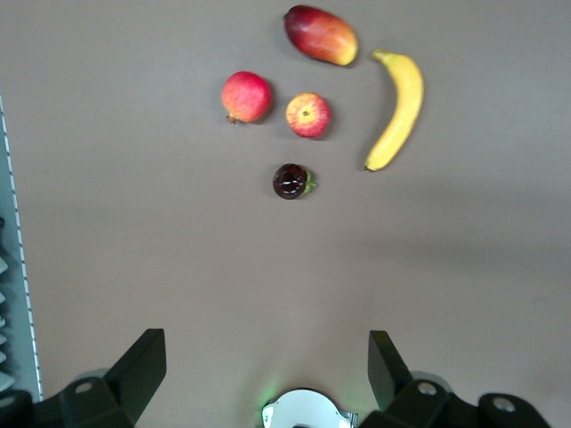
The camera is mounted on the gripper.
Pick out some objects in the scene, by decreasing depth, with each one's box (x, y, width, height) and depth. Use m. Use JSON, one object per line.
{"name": "red apple", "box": [221, 71, 51, 53], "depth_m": 0.535}
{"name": "red apple", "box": [286, 93, 45, 45], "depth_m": 0.535}
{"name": "yellow banana", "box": [365, 49, 59, 122], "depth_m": 0.527}
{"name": "red apple", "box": [285, 5, 73, 61], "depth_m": 0.512}

